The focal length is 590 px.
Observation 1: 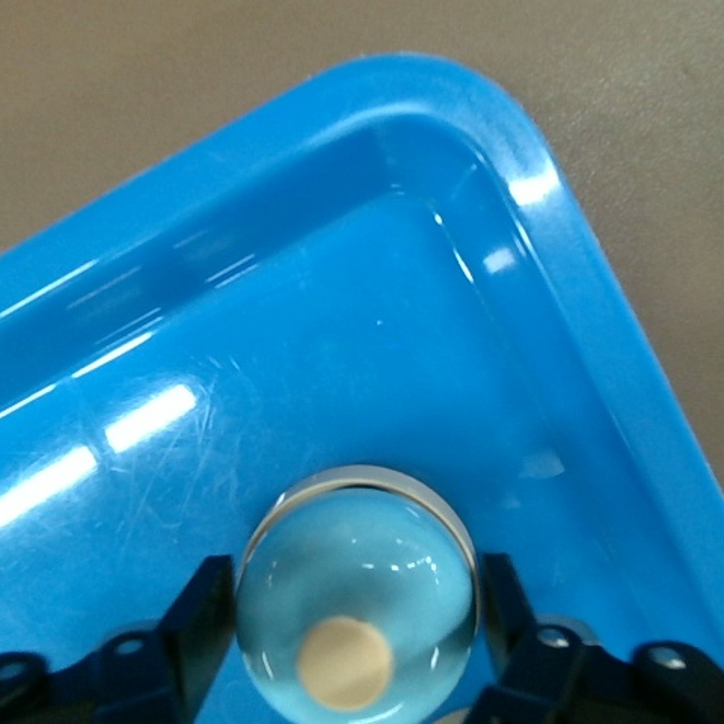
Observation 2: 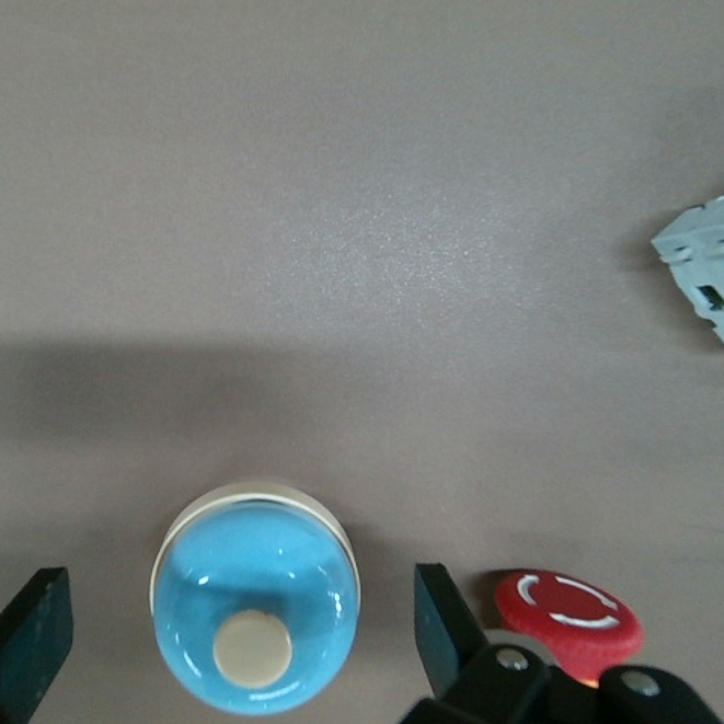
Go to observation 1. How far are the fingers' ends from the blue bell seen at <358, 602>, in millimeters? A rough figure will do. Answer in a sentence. I estimate 42 millimetres.
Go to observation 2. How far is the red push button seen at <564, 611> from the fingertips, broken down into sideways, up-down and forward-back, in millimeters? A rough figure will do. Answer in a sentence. The fingertips need to go 91 millimetres right, 10 millimetres down and 3 millimetres back.
